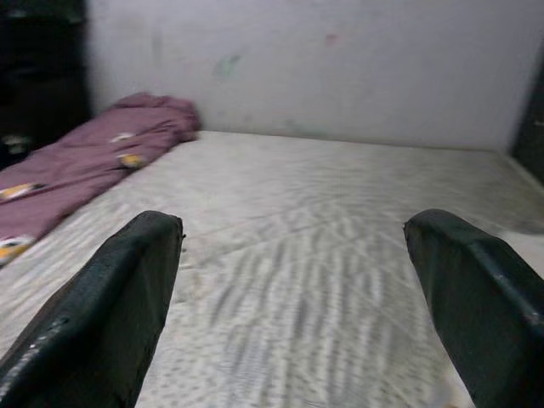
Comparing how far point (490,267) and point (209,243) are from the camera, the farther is point (209,243).
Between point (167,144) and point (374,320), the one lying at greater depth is point (167,144).
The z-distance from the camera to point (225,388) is 48.8 cm.
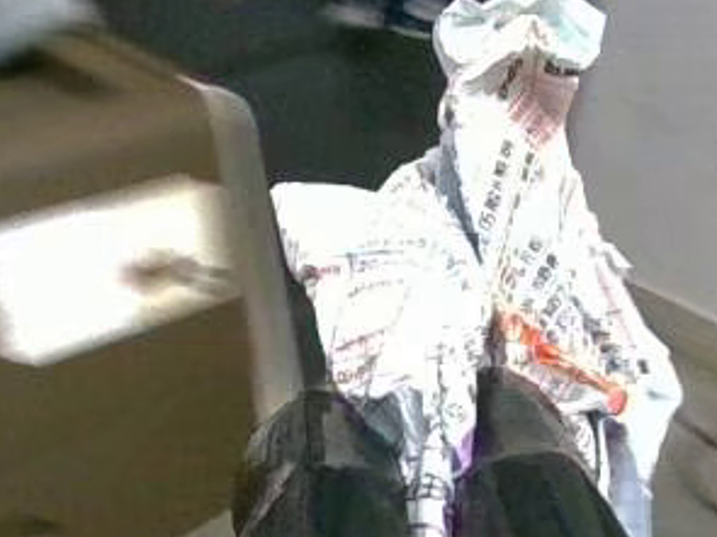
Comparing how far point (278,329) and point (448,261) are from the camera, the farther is point (278,329).
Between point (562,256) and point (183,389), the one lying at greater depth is point (183,389).
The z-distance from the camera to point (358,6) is 106.8 cm.
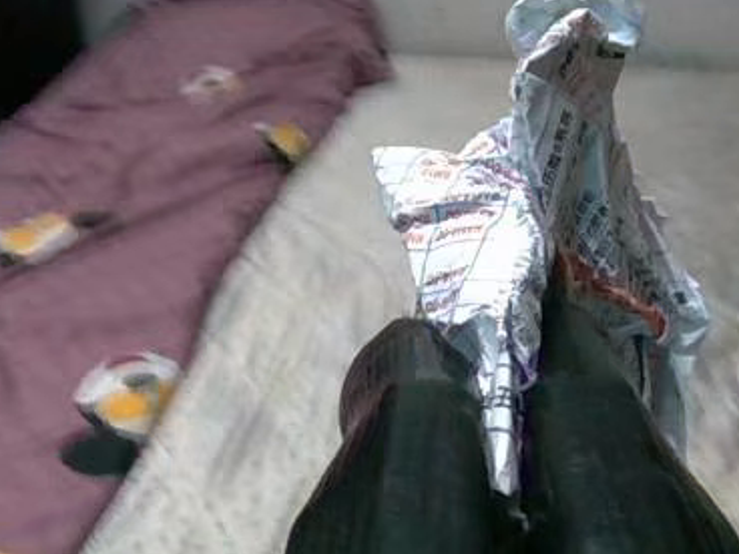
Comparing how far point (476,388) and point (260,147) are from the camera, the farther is point (260,147).
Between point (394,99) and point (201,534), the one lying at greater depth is point (394,99).
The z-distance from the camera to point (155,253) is 83.4 cm.
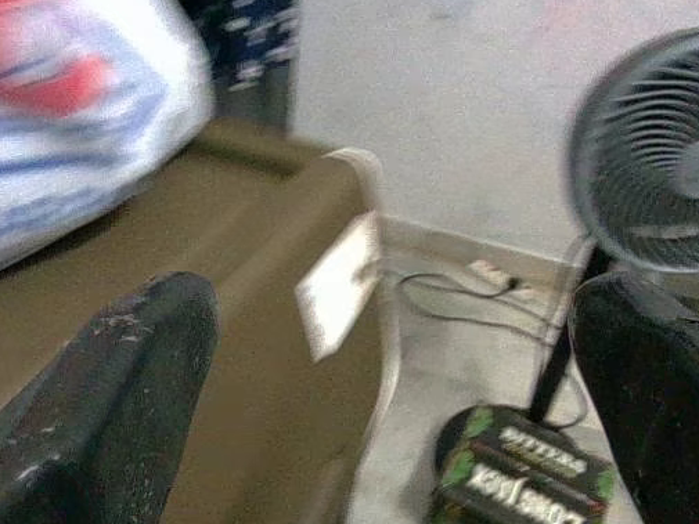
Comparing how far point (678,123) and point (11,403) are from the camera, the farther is point (678,123).
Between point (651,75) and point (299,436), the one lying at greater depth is point (651,75).
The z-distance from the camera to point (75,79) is 22.5 cm.
